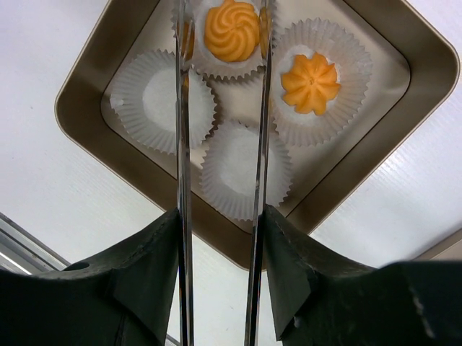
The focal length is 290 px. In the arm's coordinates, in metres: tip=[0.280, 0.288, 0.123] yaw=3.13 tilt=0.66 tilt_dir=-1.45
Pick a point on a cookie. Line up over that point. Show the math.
Cookie: at (231, 29)
Spot straight below the gripper: (237, 175)
Gap right in the picture: about -0.002 m
Gap up in the picture: about 0.107 m
Picture right, in the arm's axes = (cos(yaw), sin(yaw)) = (cos(3.13), sin(3.13)) = (-1.000, 0.012)
Picture up, in the arm's axes = (-sin(yaw), cos(yaw)) = (-0.012, -1.000)
Move = gap right * picture right + gap up * picture up = -0.002 * (-1.000, 0.012) + 0.107 * (-0.012, -1.000) = (0.001, -0.107) m
New position = tip + move = (0.280, 0.288) + (0.001, -0.107) = (0.281, 0.181) m
Length of the move = sqrt(0.001^2 + (-0.107)^2) = 0.107 m
Lined up before the move (within 0.02 m)? 0.107 >= 0.02, so no
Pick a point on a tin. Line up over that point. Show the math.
Tin: at (76, 115)
Spot straight below the gripper: (237, 175)
Gap right in the picture: about -0.110 m
Gap up in the picture: about 0.050 m
Picture right, in the arm's axes = (cos(yaw), sin(yaw)) = (cos(3.13), sin(3.13)) = (-1.000, 0.012)
Picture up, in the arm's axes = (-sin(yaw), cos(yaw)) = (-0.012, -1.000)
Move = gap right * picture right + gap up * picture up = -0.110 * (-1.000, 0.012) + 0.050 * (-0.012, -1.000) = (0.109, -0.051) m
New position = tip + move = (0.280, 0.288) + (0.109, -0.051) = (0.389, 0.237) m
Length of the move = sqrt(0.109^2 + (-0.051)^2) = 0.120 m
Lined up before the move (within 0.02 m)? 0.120 >= 0.02, so no
